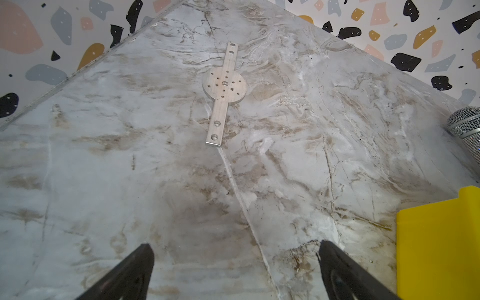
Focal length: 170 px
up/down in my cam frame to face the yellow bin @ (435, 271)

down

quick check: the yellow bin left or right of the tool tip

right

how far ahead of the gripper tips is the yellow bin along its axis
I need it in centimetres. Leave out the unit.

3.2

